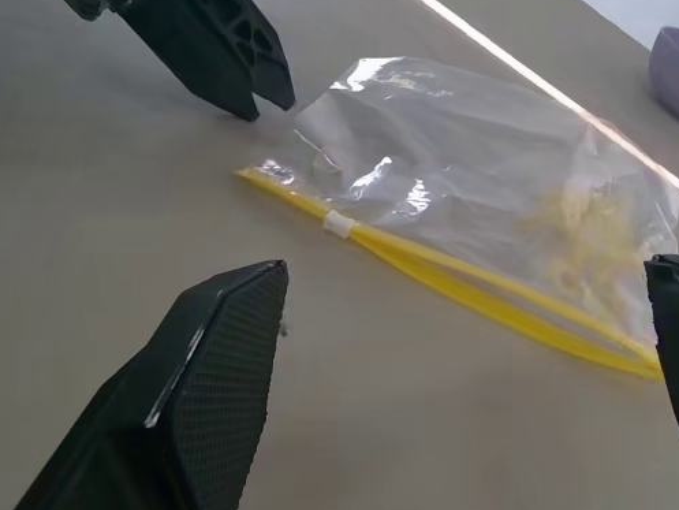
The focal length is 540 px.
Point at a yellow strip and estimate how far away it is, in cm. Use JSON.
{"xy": [411, 257], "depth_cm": 22.9}
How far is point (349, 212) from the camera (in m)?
0.237
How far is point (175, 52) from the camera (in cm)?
22.9
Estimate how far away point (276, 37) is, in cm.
24.5
